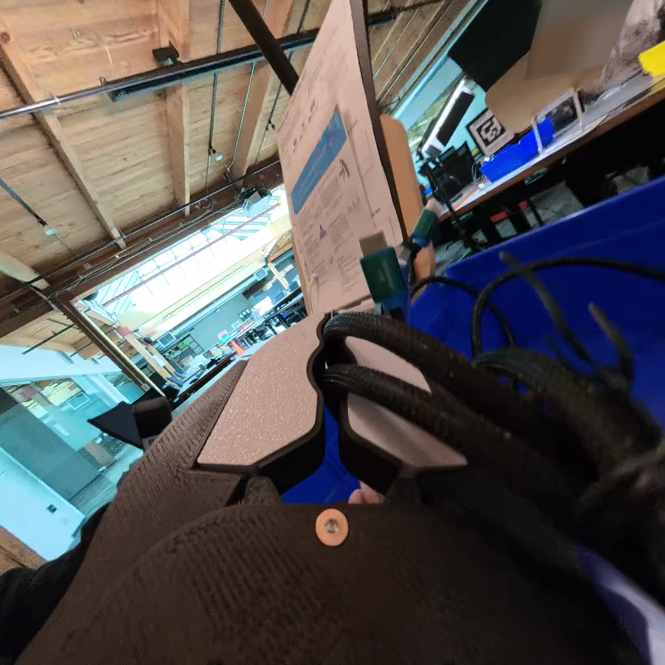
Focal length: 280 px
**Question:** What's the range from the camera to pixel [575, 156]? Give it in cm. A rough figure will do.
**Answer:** 122

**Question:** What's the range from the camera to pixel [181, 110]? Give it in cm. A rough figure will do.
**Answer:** 312

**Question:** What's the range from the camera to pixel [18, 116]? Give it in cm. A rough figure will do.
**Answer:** 240

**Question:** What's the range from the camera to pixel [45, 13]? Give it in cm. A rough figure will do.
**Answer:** 195

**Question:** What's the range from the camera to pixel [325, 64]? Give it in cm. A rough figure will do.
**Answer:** 43

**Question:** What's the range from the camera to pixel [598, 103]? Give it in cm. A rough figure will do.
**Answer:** 139

